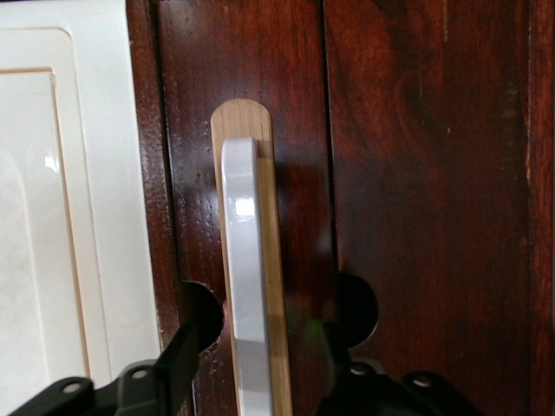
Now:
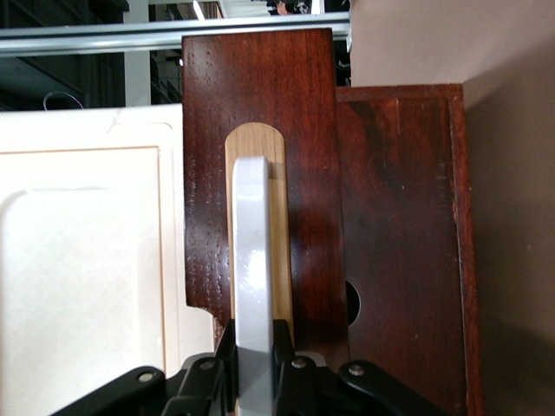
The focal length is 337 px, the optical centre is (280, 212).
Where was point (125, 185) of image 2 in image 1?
[1, 135]
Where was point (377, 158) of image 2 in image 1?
[409, 82]
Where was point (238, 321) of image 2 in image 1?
moved
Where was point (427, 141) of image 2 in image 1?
[490, 53]
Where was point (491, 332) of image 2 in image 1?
out of view
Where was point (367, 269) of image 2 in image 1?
[390, 259]
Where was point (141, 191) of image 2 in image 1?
[30, 143]
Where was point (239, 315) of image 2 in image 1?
moved
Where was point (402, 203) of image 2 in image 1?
[447, 155]
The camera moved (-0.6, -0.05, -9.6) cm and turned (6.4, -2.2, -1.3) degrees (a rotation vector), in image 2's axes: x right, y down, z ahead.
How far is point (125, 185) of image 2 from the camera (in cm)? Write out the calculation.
Match in image 1: (1, 135)
Lens distortion: small
With the camera's turn undone = (1, 135) rotated by (-6.4, 2.2, 1.3) degrees = (29, 170)
Shift in x = 29 - 125 = -96 px
Pixels from centre = 29 - 280 = -251 px
Depth = (focal length · move right - pixels from centre · move ahead) / shift = (337 · (-0.6) - (-251) · (-9.6)) / (-96) = (-202.2 - 2409.6) / (-96) = -2611.8 / (-96) = 27.2 cm
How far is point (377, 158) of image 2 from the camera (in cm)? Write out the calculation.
Match in image 1: (409, 82)
Lens distortion: small
With the camera's turn undone = (409, 82) rotated by (-6.4, 2.2, 1.3) degrees = (422, 125)
Shift in x = 422 - 377 = 45 px
Pixels from centre = 422 - 280 = 142 px
Depth = (focal length · move right - pixels from centre · move ahead) / shift = (337 · (-0.6) - 142 · (-9.6)) / 45 = (-202.2 - (-1363.2)) / 45 = 1161 / 45 = 25.8 cm
